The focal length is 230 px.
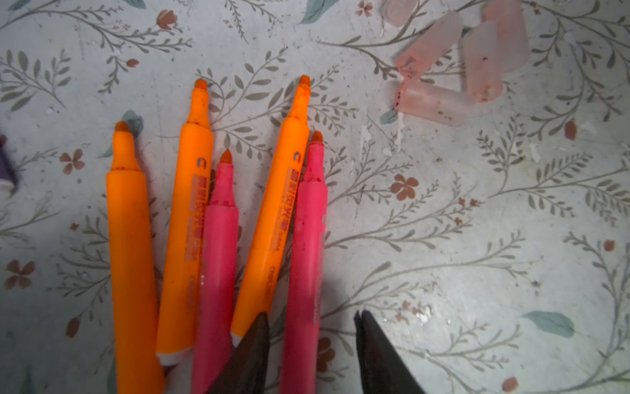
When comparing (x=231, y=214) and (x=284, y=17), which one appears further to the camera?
(x=284, y=17)

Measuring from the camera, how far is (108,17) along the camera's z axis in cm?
12.3

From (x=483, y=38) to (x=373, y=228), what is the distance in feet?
0.365

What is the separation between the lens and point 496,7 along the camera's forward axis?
126mm

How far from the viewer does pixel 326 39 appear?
127 millimetres

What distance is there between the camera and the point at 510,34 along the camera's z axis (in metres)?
0.120

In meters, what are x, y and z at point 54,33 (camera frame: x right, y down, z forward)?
(-0.142, -0.083, 0.120)

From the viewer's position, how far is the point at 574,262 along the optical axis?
117mm

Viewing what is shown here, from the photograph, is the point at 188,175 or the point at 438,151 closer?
the point at 188,175

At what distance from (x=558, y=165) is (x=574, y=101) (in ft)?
0.126

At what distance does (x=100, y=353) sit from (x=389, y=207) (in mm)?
149

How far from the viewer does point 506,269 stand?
4.51 inches

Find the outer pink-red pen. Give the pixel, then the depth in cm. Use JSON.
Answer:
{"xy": [305, 255], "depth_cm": 9.5}

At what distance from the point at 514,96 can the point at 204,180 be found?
171 millimetres

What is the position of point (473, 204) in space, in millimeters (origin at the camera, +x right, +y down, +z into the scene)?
(82, 3, 118)

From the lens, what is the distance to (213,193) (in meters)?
0.104

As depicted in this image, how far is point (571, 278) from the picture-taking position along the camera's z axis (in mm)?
116
